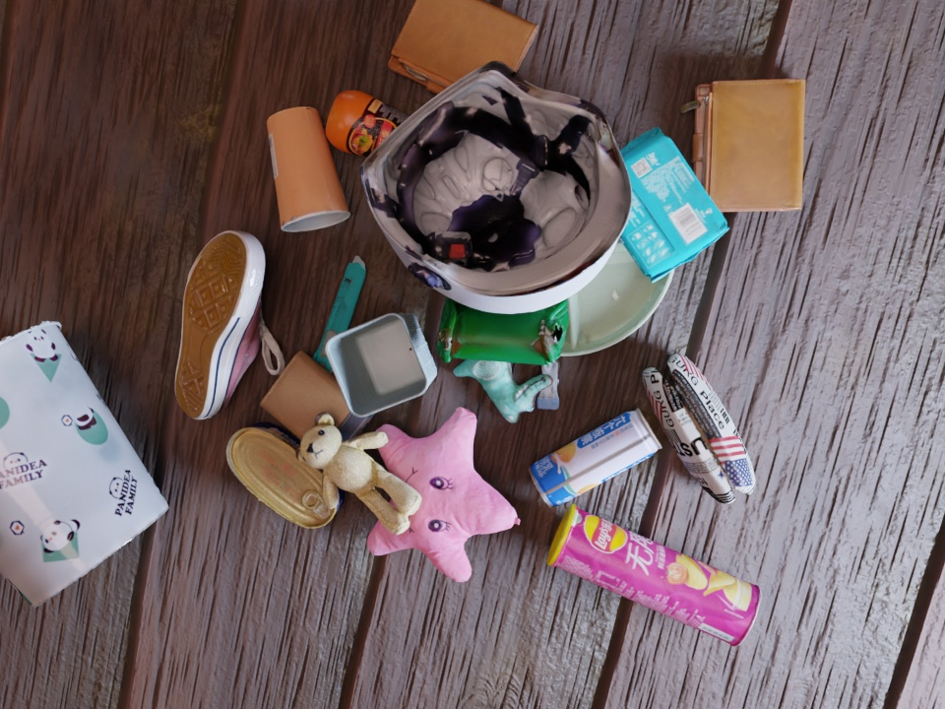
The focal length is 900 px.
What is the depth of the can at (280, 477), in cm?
104.6
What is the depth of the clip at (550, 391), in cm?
98.8
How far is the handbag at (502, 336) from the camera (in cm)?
91.7
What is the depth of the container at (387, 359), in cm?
97.6
